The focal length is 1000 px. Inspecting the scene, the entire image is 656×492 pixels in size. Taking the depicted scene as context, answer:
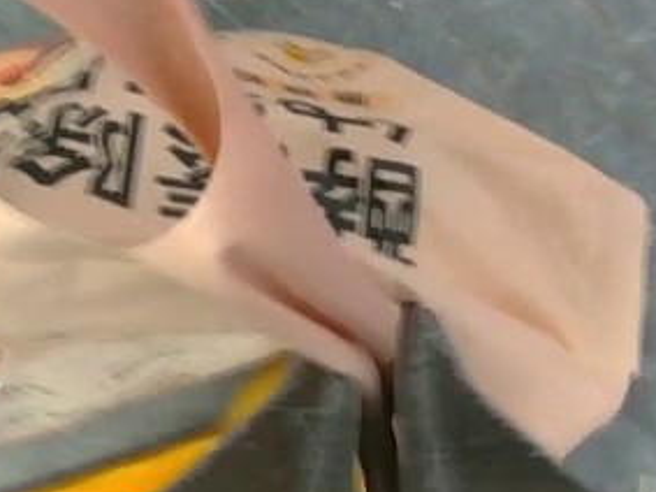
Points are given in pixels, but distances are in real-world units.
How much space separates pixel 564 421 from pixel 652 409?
0.786 feet

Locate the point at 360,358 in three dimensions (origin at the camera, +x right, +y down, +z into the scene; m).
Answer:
(0.004, 0.013, 0.119)

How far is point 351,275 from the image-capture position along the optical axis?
0.12 m

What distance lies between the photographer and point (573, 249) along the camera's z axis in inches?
7.56

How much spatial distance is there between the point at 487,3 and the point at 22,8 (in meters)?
0.18

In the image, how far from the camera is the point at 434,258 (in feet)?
0.56

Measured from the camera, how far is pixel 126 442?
367mm

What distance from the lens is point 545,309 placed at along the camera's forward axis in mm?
181

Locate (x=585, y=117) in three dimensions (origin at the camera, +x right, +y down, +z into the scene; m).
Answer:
(0.107, -0.053, 0.404)

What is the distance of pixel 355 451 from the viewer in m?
0.09

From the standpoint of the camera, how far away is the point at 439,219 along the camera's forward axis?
0.572 ft

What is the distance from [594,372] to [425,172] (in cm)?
4.9

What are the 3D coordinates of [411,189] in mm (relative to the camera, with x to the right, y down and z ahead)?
(15, -10, 174)

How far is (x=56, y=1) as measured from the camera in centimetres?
9.0

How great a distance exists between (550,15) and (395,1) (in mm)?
65

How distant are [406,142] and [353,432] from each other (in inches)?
3.51

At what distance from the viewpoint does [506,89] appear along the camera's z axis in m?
0.40
